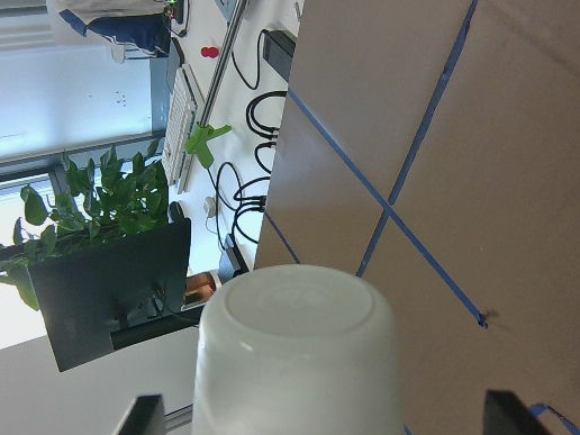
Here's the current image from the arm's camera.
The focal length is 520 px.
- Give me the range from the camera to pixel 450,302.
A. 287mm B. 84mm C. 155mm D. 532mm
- D
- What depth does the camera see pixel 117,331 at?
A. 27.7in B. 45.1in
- B
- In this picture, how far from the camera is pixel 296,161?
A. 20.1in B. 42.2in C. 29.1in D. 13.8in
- C
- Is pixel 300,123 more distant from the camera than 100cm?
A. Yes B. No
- B
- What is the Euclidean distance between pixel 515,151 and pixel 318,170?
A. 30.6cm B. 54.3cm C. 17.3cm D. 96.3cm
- A
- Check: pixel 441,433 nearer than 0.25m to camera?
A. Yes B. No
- B
